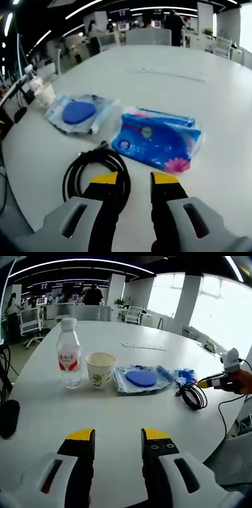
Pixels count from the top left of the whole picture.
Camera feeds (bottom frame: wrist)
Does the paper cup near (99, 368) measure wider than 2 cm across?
Yes
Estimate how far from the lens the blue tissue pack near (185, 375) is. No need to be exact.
~41 cm
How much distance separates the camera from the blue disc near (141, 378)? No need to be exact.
~34 cm
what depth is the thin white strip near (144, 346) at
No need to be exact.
~59 cm
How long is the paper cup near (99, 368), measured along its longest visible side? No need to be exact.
~10 cm
